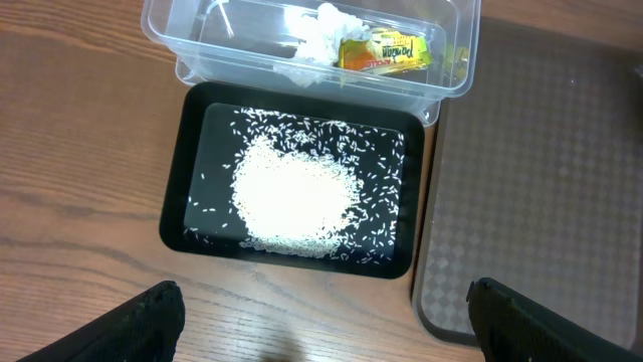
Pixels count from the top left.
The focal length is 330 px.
[request] What's the distance to pixel x=180, y=31 from the camera position (millimetres)? A rough figure will do. Just the number.
[reply] 353
[request] Pixel x=198, y=14 to pixel x=360, y=316, how far (millimetres)? A rough figure will do. Just the number.
[reply] 412
[request] Estimate how far from the lens pixel x=344, y=237 is. Measure in millimetres. A rough figure will do. Just the number.
[reply] 386
[request] Which is closer to the camera if you compare pixel x=622, y=92 and pixel x=46, y=334?
[reply] pixel x=46, y=334
